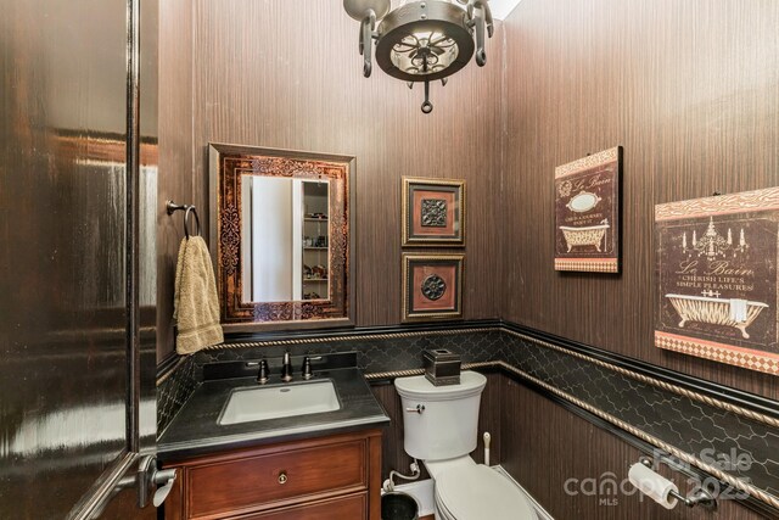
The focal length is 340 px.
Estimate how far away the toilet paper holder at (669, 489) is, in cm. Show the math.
Opposite edges: (632, 463), (713, 509)
Actual span ≈ 28.0 cm
Apparent span = √((713 − 632)² + (509 − 463)²) = 93 px
Distance = focal length × actual span ÷ apparent span = 340 × 28.0 ÷ 93 = 102.4 cm
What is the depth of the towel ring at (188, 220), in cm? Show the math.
Opposite edges: (188, 205), (191, 236)
Actual span ≈ 11.3 cm
Apparent span = √((191 − 188)² + (236 − 205)²) = 31 px
Distance = focal length × actual span ÷ apparent span = 340 × 11.3 ÷ 31 = 123.9 cm
